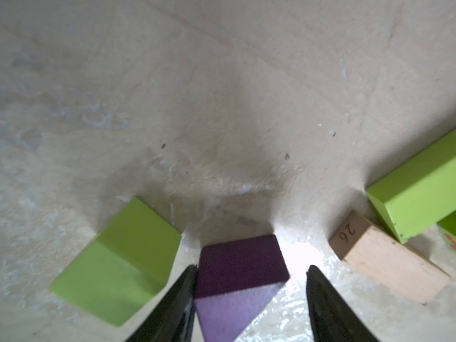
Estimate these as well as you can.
In the camera's view, shifting the gripper which way, right or left, would widen the sideways gap to the green cube at x=115, y=276?
1) right
2) left
1
Which way should the camera pan to bring the green cube at x=115, y=276 to the middle of the frame: left or right?
1) left
2) right
1
